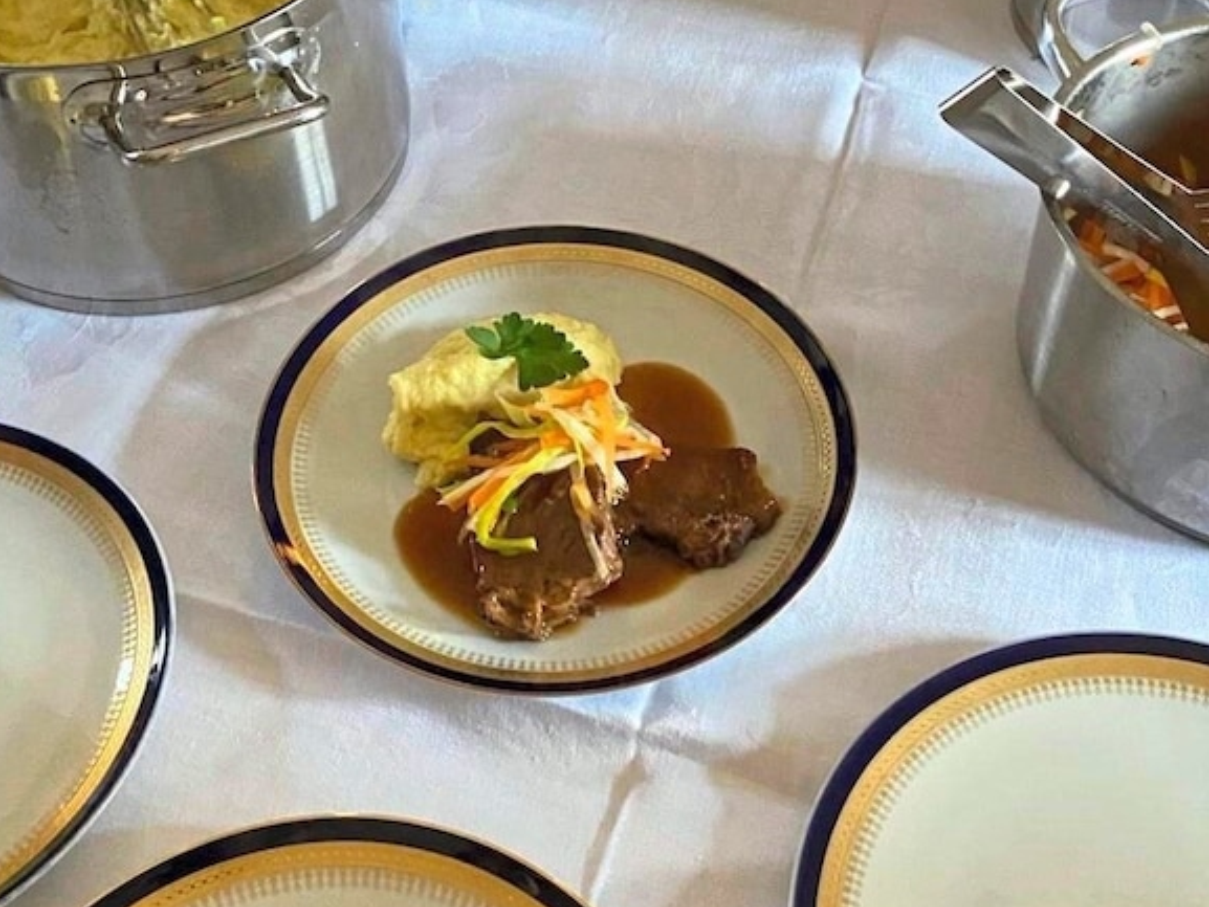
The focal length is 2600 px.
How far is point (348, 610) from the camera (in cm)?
116.3
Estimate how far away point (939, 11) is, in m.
1.472
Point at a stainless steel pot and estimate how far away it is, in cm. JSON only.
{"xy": [149, 120], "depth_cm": 122.9}
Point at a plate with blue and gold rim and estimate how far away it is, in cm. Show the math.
Position in the image: (652, 336)
Edges: (254, 487), (849, 415)
Size in the image = √((849 − 254)² + (487 − 415)²) = 599 px
True size ≈ 28.2 cm
Depth = focal length × true size / size in the image = 2600 × 28.2 / 599 = 122.4 cm
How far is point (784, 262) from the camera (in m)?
1.330
